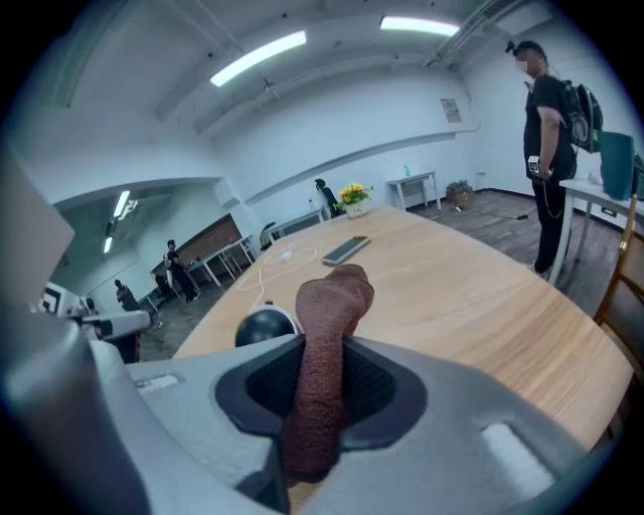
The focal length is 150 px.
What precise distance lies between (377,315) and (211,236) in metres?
4.263

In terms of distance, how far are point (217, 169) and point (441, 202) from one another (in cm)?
475.2

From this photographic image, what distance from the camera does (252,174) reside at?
8.871ft

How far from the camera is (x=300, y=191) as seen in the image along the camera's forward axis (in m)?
2.923

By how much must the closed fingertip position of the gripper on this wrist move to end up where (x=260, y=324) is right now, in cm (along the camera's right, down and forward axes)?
(-5.0, 0.5, 1.8)

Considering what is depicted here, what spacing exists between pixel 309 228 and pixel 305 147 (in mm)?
2394

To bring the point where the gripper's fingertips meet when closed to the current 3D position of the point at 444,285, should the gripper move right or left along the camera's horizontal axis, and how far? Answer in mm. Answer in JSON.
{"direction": "right", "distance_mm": 200}

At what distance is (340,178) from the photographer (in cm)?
276.7

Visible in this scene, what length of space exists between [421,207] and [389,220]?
10.134 ft

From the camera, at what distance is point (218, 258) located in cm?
349.9

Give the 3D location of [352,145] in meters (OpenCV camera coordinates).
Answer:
(0.543, -2.145, 2.430)

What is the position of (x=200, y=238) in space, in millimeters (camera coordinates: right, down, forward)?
(-3200, -544, 3313)

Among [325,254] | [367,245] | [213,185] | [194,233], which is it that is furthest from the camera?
[194,233]

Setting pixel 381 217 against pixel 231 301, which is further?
pixel 381 217

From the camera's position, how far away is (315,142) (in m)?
2.430

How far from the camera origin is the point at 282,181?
9.215 ft

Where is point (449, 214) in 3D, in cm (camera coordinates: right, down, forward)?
(212.1, -76.2, 208.6)

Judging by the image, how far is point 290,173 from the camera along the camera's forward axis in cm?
270.5

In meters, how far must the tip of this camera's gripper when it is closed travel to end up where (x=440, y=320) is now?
0.169

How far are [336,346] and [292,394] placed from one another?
4.5 cm

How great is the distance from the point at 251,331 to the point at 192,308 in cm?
391.5

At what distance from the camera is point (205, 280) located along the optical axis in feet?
12.754

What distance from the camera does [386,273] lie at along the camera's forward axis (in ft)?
0.969

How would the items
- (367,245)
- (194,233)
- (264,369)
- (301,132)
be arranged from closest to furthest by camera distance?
(264,369)
(367,245)
(301,132)
(194,233)

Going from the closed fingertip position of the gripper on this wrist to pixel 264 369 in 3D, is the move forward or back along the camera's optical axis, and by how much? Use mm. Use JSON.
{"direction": "back", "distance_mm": 44}

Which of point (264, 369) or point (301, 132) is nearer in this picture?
point (264, 369)

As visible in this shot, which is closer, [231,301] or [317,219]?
[231,301]
